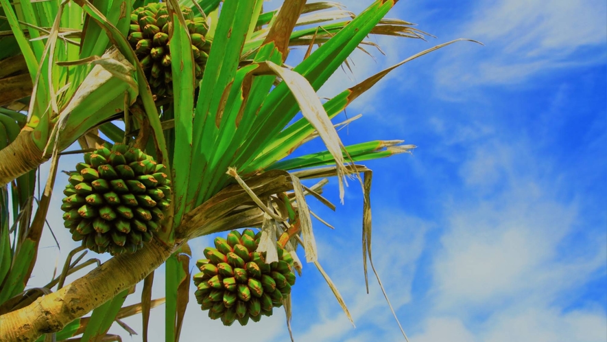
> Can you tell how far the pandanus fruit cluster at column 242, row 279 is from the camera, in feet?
The pandanus fruit cluster at column 242, row 279 appears at a camera distance of 4.3 ft.
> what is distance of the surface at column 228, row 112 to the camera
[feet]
In this image, the depth of the surface at column 228, row 112 is roughly 4.6 ft.
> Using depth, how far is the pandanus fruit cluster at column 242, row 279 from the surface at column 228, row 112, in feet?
The segment joining the pandanus fruit cluster at column 242, row 279 and the surface at column 228, row 112 has a length of 1.0 ft.
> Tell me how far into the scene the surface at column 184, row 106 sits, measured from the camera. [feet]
The surface at column 184, row 106 sits 4.6 ft from the camera.
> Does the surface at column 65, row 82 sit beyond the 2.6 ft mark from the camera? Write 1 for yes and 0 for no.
1
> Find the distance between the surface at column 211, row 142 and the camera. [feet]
The photo places the surface at column 211, row 142 at a depth of 4.6 ft.
